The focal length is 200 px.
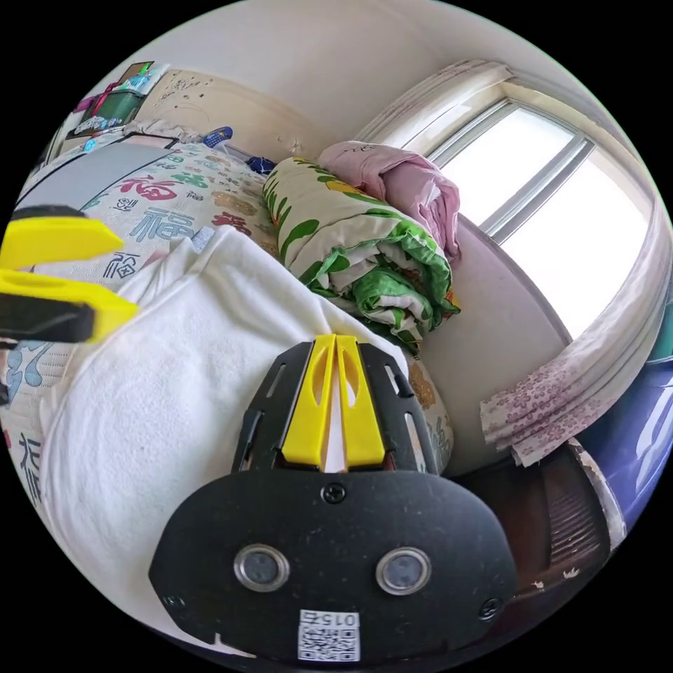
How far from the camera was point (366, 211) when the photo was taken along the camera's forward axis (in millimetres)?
335

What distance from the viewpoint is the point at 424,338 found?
851 mm

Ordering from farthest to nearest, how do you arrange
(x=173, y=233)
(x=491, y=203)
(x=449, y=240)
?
1. (x=491, y=203)
2. (x=449, y=240)
3. (x=173, y=233)

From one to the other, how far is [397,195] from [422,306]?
32.7cm

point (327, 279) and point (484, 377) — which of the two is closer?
point (327, 279)

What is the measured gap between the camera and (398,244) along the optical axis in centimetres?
40.9

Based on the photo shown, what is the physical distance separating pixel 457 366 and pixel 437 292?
338mm

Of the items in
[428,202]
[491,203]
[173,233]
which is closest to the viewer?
[173,233]

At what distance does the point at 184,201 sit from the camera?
354 millimetres

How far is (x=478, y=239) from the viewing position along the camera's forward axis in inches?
28.10

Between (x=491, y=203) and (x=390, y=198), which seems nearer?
(x=390, y=198)

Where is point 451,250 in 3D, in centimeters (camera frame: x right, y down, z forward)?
(45.6, -35.8, 67.1)

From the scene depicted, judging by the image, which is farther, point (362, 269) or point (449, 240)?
point (449, 240)

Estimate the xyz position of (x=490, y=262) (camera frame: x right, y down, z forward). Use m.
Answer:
(0.668, -0.341, 0.679)

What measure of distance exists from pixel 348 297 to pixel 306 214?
0.22 meters

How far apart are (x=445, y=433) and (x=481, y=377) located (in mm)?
267

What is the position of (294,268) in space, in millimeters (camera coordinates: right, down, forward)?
(-82, -135, 355)

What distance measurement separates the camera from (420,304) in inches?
21.35

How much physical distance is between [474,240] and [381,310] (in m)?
0.70

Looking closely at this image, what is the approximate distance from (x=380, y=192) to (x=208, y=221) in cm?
45.9

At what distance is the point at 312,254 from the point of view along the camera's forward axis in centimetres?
33.6

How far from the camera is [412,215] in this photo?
17.57 inches

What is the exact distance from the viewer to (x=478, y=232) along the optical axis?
2.345 feet
